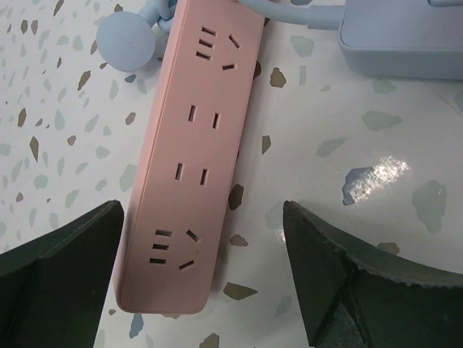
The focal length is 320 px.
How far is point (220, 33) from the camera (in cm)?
15.6
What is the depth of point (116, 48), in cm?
19.8
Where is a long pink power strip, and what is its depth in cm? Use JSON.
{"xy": [167, 258], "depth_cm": 14.3}
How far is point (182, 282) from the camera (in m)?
0.15
